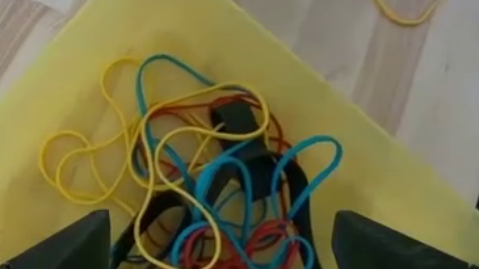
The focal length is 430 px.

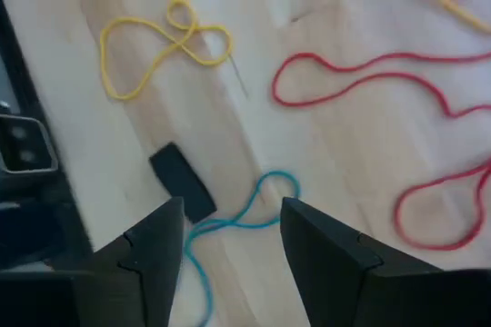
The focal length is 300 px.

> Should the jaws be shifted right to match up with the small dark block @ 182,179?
nope
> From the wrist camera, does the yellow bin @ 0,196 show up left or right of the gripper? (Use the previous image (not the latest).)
left
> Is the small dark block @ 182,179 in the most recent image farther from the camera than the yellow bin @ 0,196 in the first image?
nope
